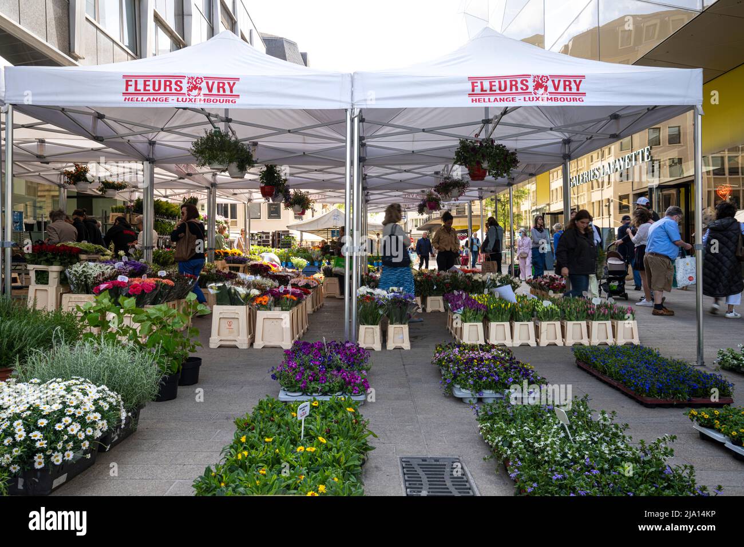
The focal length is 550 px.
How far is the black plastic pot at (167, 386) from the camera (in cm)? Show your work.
Edges: (178, 371), (155, 401)
Real size ~ 32.7 cm
Size in the image = sqrt((178 - 155)**2 + (401 - 371)**2) = 38 px
Depth = focal length * real size / size in the image = 550 * 32.7 / 38 = 473.3 cm
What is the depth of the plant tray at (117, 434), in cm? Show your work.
Edges: (98, 451), (141, 411)
Real size ~ 39.2 cm
Size in the image = sqrt((141 - 98)**2 + (451 - 411)**2) = 59 px
Depth = focal length * real size / size in the image = 550 * 39.2 / 59 = 365.4 cm
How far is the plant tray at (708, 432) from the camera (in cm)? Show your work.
Edges: (693, 427), (728, 439)
Real size ~ 25.0 cm
Size in the image = sqrt((728 - 693)**2 + (439 - 427)**2) = 37 px
Depth = focal length * real size / size in the image = 550 * 25.0 / 37 = 371.6 cm
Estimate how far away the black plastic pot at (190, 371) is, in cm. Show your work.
Edges: (192, 356), (187, 385)
Real size ~ 29.0 cm
Size in the image = sqrt((192 - 187)**2 + (385 - 356)**2) = 29 px
Depth = focal length * real size / size in the image = 550 * 29.0 / 29 = 550.0 cm
